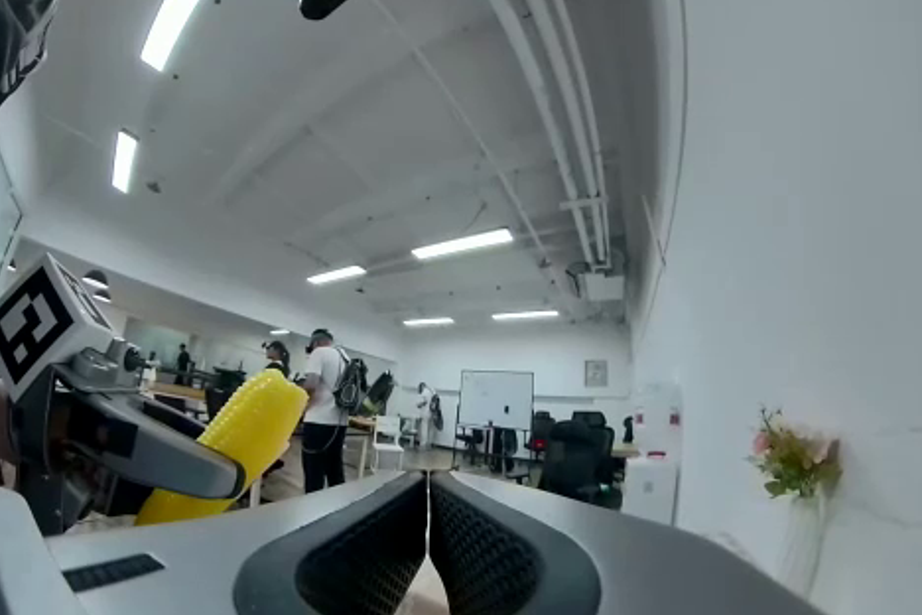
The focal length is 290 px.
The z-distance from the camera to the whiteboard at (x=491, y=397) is 179.7 in.
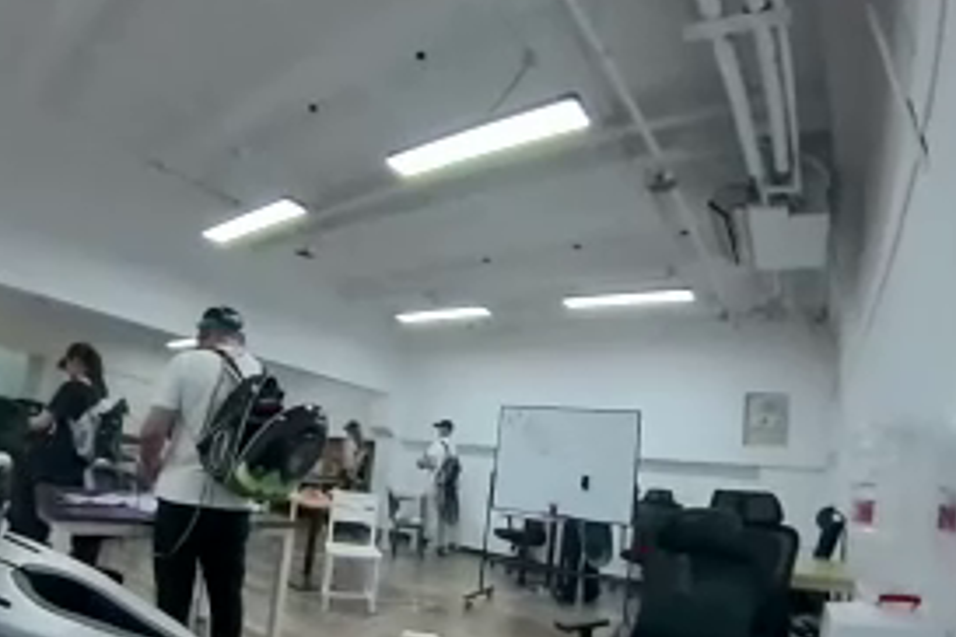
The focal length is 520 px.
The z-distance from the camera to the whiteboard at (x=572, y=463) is 162.3 in.
